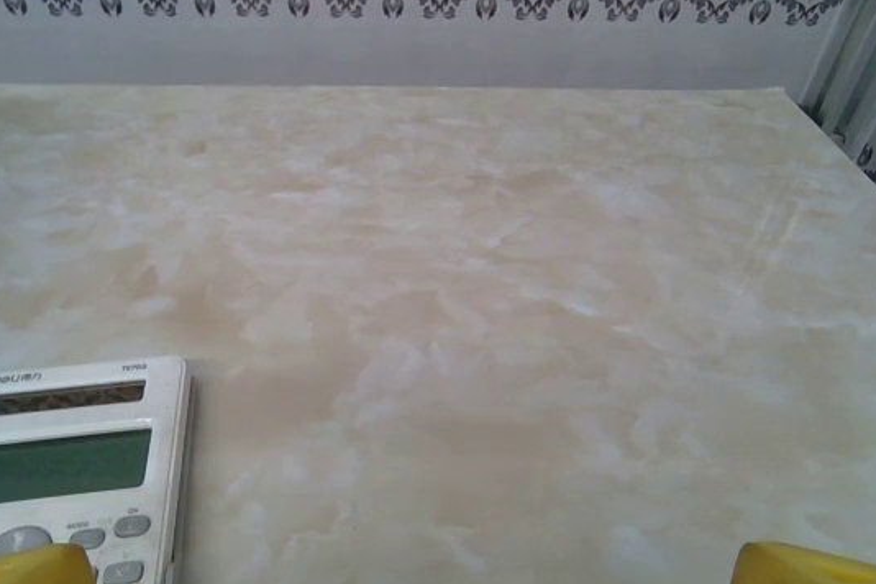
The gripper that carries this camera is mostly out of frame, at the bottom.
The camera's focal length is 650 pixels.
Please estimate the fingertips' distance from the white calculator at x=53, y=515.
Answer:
5.3 inches
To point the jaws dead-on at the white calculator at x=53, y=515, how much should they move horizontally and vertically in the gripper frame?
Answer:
left: 4.0 inches, down: 2.0 inches
